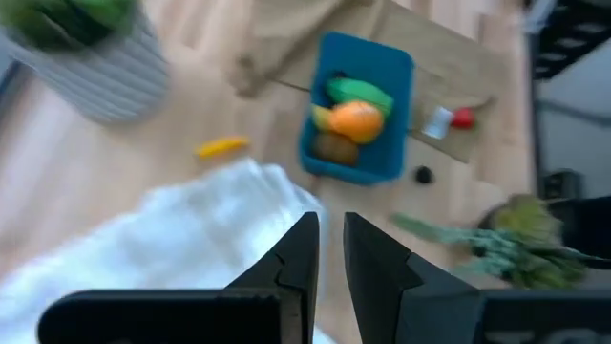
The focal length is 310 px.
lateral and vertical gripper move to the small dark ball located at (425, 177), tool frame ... Right 0.151 m, down 0.093 m.
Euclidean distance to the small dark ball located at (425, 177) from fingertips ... 0.350 m.
